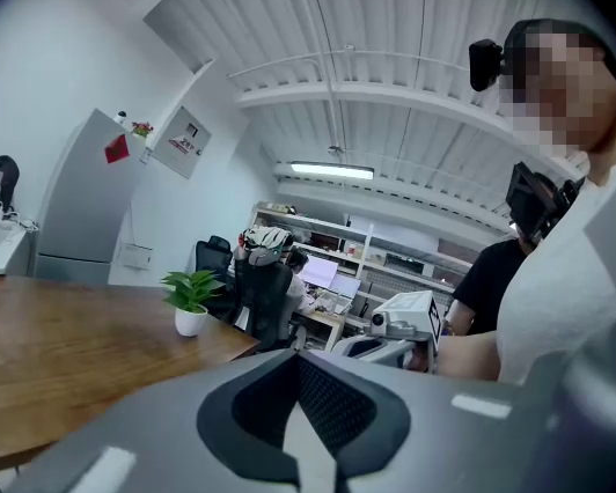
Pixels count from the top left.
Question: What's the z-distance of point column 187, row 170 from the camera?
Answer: 4.9 feet

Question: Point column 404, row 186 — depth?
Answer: 8.5 feet

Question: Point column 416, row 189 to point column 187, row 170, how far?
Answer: 10.2 feet

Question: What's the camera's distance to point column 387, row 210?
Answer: 9.8 feet

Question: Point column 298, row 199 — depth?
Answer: 11.7 feet

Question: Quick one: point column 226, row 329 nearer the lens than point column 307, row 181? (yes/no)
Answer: yes

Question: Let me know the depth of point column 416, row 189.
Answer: 8.3 feet

